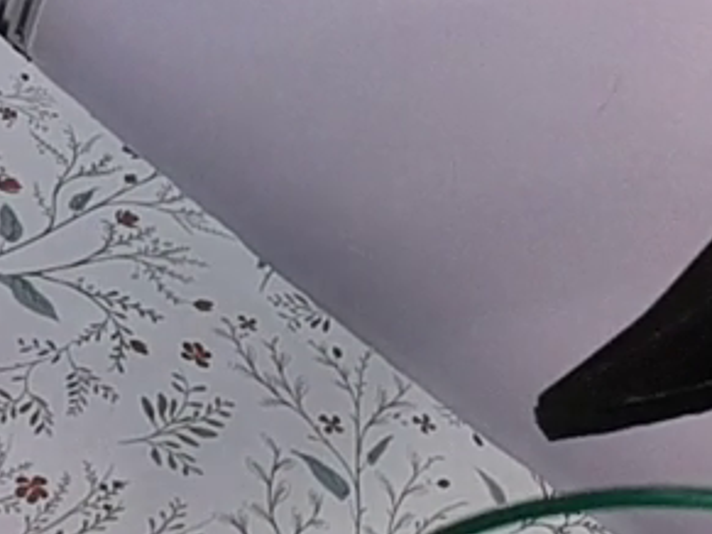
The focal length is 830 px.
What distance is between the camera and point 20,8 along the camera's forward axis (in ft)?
1.992

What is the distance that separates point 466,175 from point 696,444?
8.87 inches

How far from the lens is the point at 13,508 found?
12.14 inches

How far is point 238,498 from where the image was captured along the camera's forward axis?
14.53 inches

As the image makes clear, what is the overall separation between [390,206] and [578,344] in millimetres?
148

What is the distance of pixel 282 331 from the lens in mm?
473

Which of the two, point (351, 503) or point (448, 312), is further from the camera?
point (448, 312)

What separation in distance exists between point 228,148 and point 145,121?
7.8cm

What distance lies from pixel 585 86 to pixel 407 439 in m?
0.220

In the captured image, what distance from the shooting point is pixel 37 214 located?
0.444 metres

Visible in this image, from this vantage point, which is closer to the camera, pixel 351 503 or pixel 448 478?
pixel 351 503

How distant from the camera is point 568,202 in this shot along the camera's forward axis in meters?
0.481

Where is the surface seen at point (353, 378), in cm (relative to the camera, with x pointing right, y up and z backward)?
(-0.1, -6.3, -47.3)

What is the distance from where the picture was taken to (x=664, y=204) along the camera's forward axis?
1.492 ft

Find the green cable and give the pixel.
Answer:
[683, 498]

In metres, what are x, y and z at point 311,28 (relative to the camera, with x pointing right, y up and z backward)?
(-0.028, 0.152, -0.516)

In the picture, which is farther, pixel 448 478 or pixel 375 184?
pixel 375 184

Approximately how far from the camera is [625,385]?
0.191m
